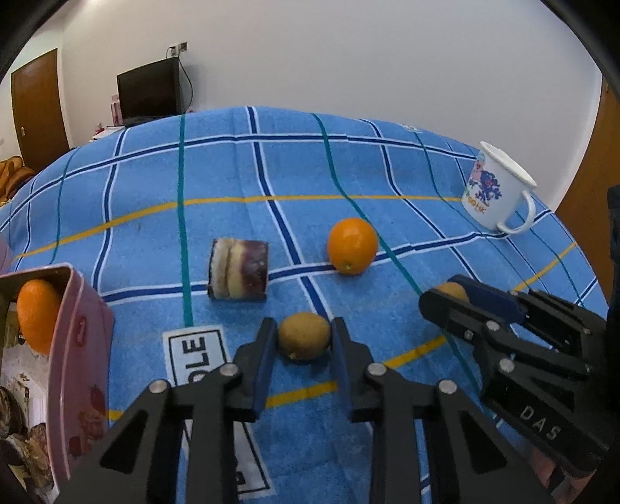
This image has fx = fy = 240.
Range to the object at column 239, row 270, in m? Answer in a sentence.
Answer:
Seen from the camera, the object at column 239, row 270 lies at a depth of 0.120 meters.
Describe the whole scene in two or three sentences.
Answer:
A table covered with a blue checked cloth holds a small orange fruit, a purple and cream chunk, a white mug and part of a pink container. Black gripper fingers are around a small round brownish object, and another black gripper or arm marked DAS reaches in from the right. A dark screen and a wooden door are visible in the room behind.
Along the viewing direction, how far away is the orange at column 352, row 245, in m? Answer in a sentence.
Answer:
The distance from the camera to the orange at column 352, row 245 is 0.150 meters.
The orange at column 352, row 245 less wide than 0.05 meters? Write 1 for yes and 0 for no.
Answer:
1
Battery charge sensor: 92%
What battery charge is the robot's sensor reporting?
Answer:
The sensor reports a battery charge of 92%.
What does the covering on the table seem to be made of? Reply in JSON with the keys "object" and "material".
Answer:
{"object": "table covering", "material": "fabric"}
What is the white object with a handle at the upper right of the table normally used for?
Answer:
It is a mug, normally used for drinking.
